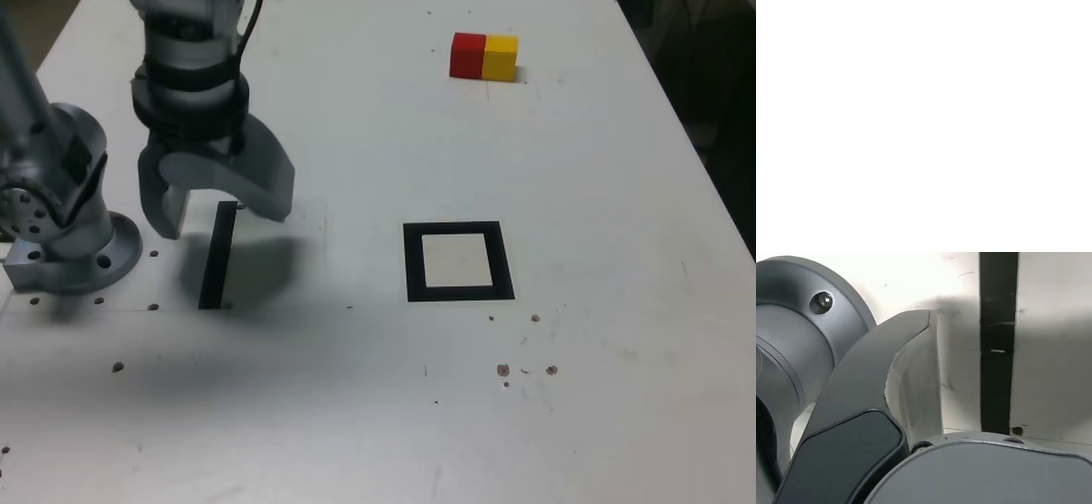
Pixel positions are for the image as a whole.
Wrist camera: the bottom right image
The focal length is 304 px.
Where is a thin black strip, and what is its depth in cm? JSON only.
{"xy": [1000, 295], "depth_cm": 16.4}
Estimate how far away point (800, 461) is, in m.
0.066
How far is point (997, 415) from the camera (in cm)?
20.6
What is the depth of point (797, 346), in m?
0.158
